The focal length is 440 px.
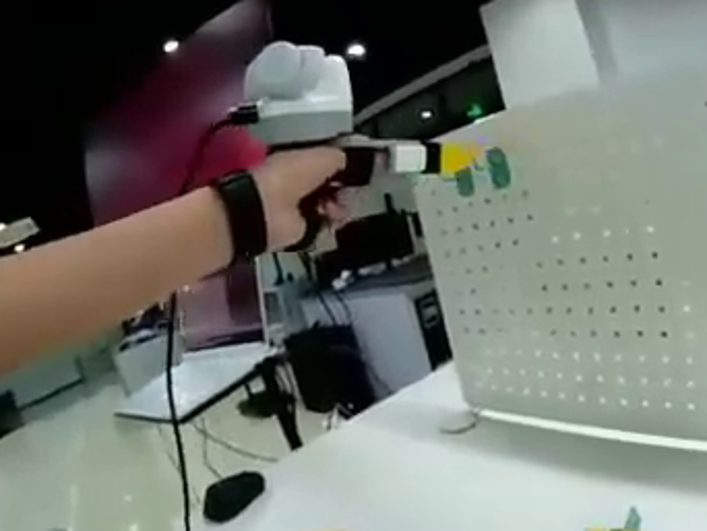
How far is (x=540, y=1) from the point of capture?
231.3cm

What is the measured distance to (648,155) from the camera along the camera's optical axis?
30.9 cm

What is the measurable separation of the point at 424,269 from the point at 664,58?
2.12 m

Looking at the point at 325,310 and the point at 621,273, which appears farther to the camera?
the point at 325,310

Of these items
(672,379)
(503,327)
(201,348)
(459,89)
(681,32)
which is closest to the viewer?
(672,379)

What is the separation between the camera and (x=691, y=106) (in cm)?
26.5

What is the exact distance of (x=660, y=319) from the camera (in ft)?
1.07

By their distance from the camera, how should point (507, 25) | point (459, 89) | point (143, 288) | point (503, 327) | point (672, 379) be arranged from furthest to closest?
1. point (459, 89)
2. point (507, 25)
3. point (503, 327)
4. point (672, 379)
5. point (143, 288)

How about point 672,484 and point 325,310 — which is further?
point 325,310

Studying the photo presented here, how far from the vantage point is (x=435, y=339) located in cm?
243.2

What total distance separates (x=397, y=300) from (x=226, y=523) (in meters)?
2.04

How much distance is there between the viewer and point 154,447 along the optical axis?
3053 millimetres

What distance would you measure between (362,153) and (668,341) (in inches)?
12.55

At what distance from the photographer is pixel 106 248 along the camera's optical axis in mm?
239

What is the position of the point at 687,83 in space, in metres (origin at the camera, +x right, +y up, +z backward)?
(0.258, 0.168, -0.262)

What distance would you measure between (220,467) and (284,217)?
8.201ft

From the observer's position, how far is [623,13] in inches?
83.51

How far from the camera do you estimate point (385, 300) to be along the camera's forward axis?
2.52 m

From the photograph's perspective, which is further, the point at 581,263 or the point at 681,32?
the point at 681,32

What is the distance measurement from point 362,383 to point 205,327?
1879mm

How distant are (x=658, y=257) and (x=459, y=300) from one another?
26.3cm

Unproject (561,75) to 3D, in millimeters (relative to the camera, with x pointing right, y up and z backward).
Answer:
(1199, 1246, -2333)

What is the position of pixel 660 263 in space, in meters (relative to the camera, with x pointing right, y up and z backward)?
(0.267, 0.010, -0.318)
